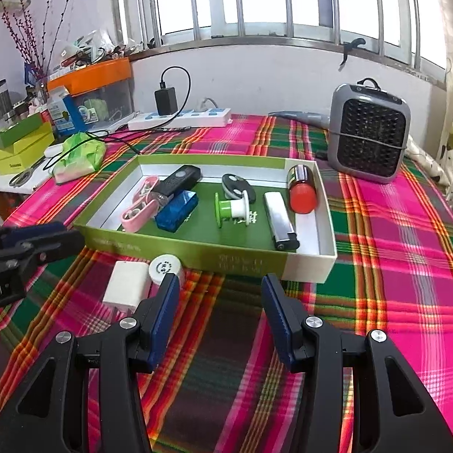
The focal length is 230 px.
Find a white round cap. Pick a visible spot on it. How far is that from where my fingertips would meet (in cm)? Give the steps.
Where the fingertips would meet: at (220, 285), depth ≈ 12.9 cm
White round cap: at (167, 267), depth ≈ 17.0 cm
Forward = object depth - fingertip depth = 17.0 - 12.9 = 4.1 cm
Right of the fingertips ≈ -4.1 cm
Down from the fingertips ≈ -0.2 cm
Straight-line distance = √(forward² + right² + down²) = √(4.1² + (-4.1)² + (-0.2)²) = 5.8 cm
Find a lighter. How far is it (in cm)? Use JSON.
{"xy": [280, 222], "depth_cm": 20.7}
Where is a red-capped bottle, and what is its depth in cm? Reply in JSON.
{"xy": [301, 187], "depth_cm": 21.6}
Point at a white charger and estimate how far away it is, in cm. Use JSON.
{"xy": [127, 283], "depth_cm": 16.1}
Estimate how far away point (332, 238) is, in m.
0.158
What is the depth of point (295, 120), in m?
0.467
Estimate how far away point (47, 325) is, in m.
0.146
